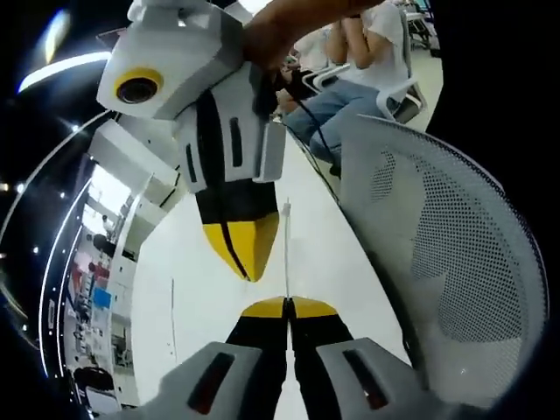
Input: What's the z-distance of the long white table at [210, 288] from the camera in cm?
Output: 41.0 cm.
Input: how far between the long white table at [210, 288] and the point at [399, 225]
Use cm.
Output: 42.8 cm.
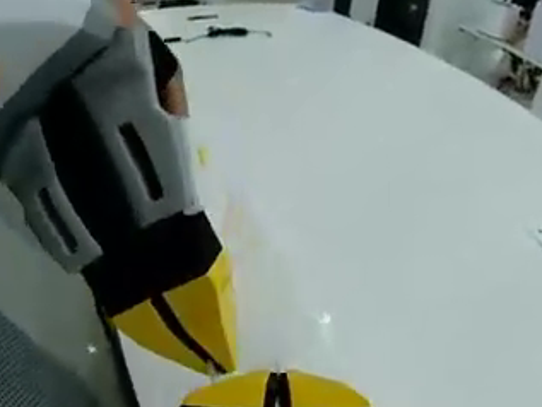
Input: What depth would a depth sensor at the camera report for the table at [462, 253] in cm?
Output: 43.0 cm.
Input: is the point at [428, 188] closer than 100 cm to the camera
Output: Yes.
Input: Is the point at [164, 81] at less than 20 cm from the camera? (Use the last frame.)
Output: Yes.
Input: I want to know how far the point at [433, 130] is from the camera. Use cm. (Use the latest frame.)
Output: 69.6 cm.
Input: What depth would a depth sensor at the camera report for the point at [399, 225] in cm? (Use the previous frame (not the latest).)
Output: 21.0 cm.
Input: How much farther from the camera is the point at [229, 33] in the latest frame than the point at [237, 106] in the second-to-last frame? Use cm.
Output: 100.6 cm.
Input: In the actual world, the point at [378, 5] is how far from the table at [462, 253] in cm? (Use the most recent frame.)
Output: 237.7 cm.
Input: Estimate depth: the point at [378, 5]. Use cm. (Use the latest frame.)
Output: 222.2 cm.
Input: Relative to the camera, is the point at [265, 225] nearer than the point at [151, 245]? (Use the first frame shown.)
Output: Yes.
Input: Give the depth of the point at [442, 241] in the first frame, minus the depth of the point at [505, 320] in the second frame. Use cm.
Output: -20.2 cm.
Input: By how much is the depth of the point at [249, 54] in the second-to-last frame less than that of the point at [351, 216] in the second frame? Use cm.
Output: 39.0 cm.
